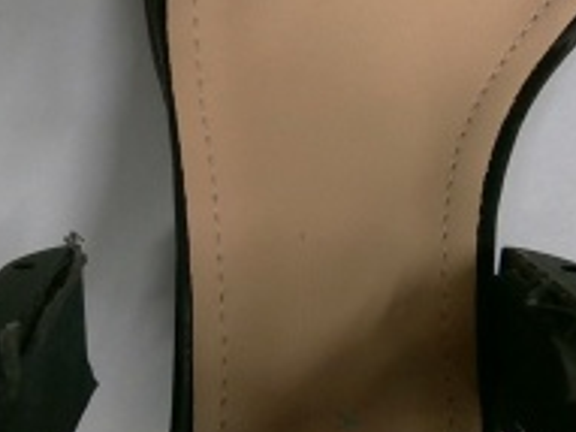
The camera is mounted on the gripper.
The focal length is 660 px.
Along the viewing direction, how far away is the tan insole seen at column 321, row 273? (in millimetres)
~101 millimetres
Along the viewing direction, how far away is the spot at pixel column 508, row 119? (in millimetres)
~99 millimetres
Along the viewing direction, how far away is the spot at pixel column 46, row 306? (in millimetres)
~81 millimetres
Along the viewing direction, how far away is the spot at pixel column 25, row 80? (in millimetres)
~121 millimetres
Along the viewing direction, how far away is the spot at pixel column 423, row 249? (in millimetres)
~103 millimetres
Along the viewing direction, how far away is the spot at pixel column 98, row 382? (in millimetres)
~134 millimetres
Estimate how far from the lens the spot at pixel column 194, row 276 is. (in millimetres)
~98 millimetres
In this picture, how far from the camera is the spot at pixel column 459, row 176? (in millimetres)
~103 millimetres
